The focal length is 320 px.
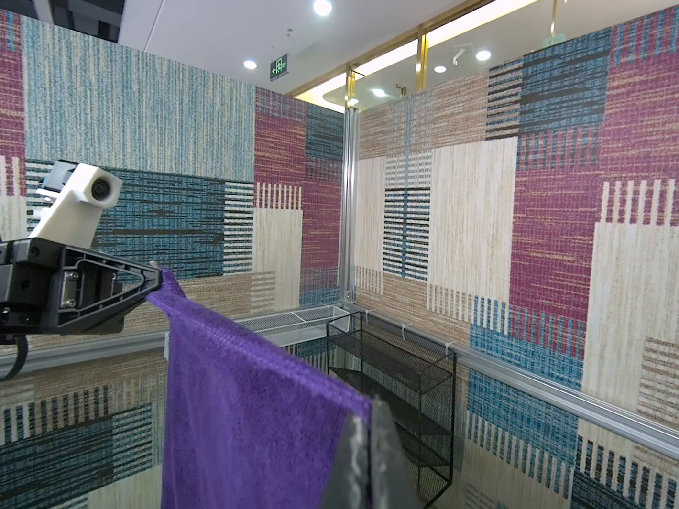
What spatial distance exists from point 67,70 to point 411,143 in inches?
26.68

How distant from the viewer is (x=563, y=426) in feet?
1.827

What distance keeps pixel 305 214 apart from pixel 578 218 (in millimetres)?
643

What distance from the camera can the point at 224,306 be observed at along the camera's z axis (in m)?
0.823

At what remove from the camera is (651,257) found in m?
0.429

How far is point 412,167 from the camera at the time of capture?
0.775m

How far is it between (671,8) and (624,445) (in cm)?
60.3

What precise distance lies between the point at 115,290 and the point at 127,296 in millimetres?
35

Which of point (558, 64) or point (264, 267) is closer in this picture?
point (558, 64)

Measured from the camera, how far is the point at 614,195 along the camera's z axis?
0.456 meters

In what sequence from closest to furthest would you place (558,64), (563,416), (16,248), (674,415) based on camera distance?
1. (16,248)
2. (674,415)
3. (558,64)
4. (563,416)

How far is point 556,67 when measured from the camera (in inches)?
19.64

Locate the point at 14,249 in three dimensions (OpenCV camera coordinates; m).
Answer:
(-0.250, -0.004, 0.274)

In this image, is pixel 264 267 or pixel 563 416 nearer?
pixel 563 416

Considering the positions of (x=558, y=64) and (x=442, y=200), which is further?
(x=442, y=200)

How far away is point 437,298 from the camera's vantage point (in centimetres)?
75.4

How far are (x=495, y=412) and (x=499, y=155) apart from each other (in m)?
0.494

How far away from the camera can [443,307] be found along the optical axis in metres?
0.741

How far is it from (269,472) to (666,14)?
25.91 inches

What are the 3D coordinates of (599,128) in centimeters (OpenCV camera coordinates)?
(40.4, -18.3, 46.0)

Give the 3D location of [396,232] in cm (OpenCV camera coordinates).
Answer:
(15.3, -5.4, 84.5)

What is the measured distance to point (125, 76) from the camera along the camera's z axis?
2.123 feet

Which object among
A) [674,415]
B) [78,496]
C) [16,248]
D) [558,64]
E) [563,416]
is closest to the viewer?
[16,248]
